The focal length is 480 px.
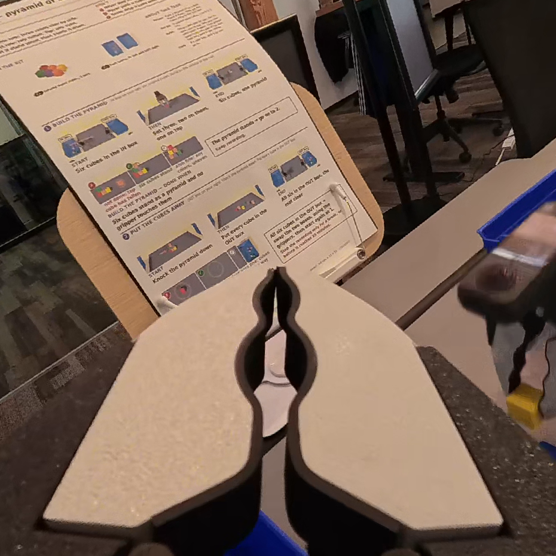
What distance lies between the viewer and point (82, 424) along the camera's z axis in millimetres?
77

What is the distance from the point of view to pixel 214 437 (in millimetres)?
75

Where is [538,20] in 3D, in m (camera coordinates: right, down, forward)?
(0.712, -0.699, 1.340)

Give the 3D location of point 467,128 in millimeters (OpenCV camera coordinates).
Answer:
(1358, -1059, 3486)

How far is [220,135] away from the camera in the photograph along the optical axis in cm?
53.9

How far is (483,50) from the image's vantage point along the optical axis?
49.89 inches

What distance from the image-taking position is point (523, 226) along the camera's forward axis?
34.8 cm

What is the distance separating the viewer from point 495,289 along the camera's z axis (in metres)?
0.313

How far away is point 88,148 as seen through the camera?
1.578 ft

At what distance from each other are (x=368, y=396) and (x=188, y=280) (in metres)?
0.427

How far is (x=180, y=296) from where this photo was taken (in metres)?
0.490

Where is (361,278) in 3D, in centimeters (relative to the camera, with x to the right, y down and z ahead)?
(14.0, 0.4, 80.8)

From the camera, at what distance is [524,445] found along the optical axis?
7.4 centimetres
